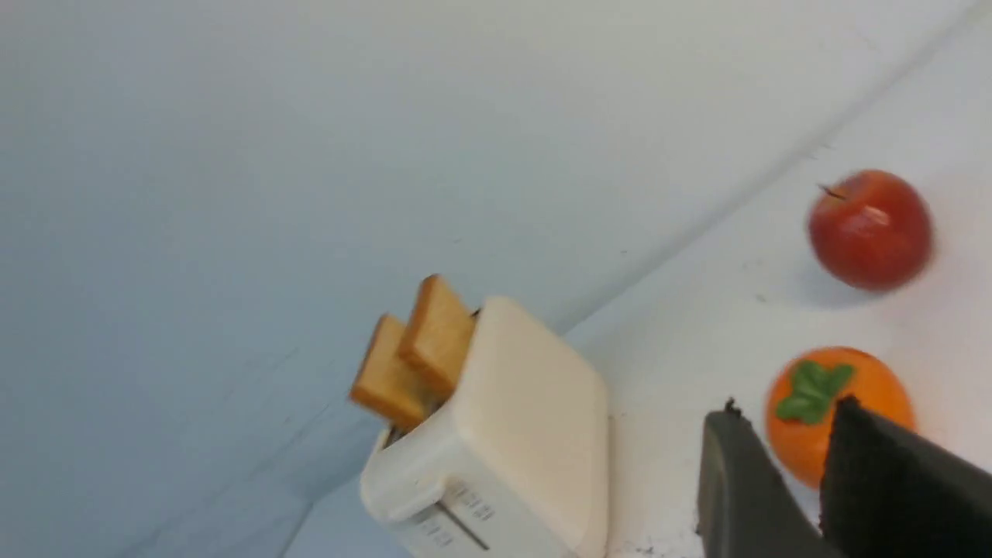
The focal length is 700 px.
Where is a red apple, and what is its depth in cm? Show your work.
Pixel: (869, 215)
Opposite edges: (848, 177), (896, 288)
Size in the image = sqrt((896 - 848)^2 + (288 - 177)^2) = 121 px
Actual size ≈ 8.1 cm
Distance from the camera = focal length * actual size / size in the image = 700 * 8.1 / 121 = 46.9 cm
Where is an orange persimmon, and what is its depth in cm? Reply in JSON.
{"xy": [835, 373], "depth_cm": 38.9}
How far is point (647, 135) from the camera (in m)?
0.794
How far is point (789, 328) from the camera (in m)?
0.547
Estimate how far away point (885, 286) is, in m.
0.473
